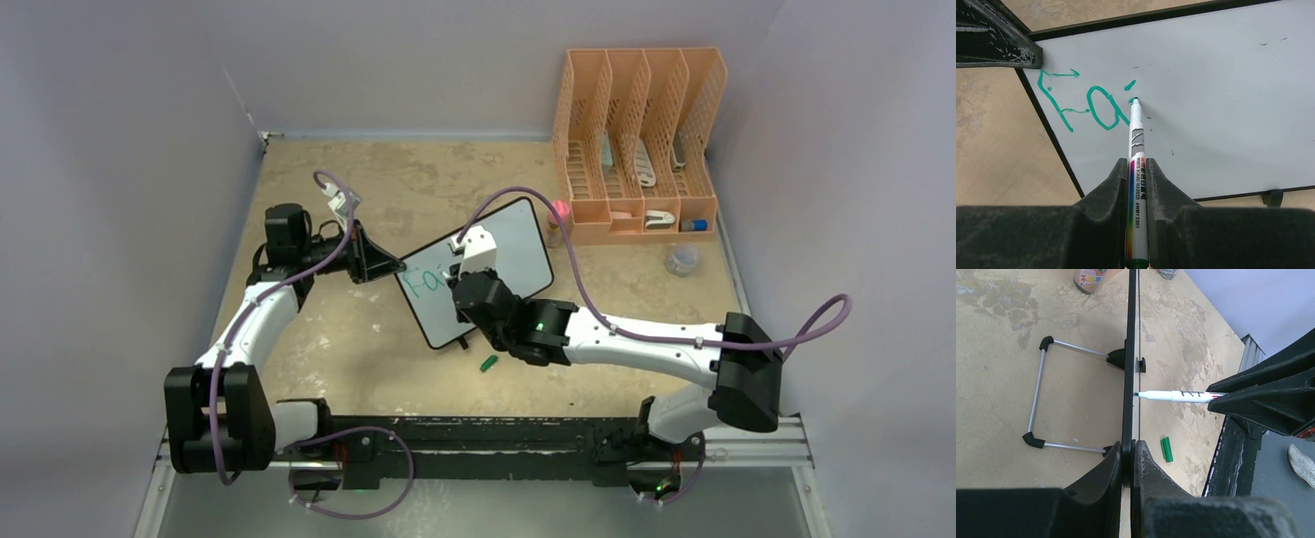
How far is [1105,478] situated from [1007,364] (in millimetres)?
271

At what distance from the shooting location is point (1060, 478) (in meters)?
0.289

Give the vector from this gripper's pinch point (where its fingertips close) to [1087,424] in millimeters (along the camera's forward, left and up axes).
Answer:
(189, 64, -2)

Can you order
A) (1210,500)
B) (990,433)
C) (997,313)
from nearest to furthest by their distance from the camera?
(1210,500), (990,433), (997,313)

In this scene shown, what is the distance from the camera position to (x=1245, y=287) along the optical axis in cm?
70.3

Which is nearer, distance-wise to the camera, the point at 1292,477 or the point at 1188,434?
the point at 1188,434

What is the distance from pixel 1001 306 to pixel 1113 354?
0.549ft

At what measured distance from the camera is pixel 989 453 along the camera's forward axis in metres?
0.258

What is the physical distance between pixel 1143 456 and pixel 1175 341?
1.498ft

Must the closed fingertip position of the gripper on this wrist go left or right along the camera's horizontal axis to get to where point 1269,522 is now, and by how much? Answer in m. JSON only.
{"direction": "right", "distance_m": 0.020}

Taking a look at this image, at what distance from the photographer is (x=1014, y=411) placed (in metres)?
0.288

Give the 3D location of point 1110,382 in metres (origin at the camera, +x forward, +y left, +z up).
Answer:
(0.388, 0.039, 0.033)

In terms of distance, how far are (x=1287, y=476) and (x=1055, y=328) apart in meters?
0.633

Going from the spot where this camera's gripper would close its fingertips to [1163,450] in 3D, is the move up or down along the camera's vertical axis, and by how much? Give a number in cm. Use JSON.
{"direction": "down", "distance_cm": 5.1}

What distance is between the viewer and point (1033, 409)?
0.301 metres

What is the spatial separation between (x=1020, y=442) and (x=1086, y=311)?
0.813 ft

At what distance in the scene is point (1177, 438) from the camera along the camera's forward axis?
0.429 metres

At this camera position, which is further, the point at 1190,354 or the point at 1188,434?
the point at 1190,354

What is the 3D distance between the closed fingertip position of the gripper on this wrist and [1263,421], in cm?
13.5

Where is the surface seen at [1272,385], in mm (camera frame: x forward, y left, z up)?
(185, -109, 14)

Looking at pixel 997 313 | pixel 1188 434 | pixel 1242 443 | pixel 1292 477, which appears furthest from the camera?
pixel 1292 477

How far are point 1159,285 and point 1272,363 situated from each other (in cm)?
47.3

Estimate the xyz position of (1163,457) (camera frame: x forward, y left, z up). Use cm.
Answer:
(39.3, -4.7, -8.9)

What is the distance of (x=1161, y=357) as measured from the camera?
48.8cm

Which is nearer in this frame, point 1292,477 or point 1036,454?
point 1036,454

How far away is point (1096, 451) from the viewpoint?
12.90 inches

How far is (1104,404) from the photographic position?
36.6cm
